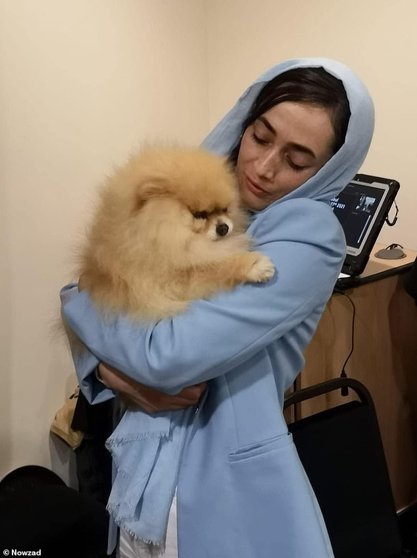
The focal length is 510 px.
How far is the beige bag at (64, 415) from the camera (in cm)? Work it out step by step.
Edge pixels: (75, 388), (75, 449)
True size: about 24.0 cm
Size in pixels = 449 - 388 = 61 px
Depth = focal length * true size / size in pixels = 510 * 24.0 / 61 = 200.7 cm
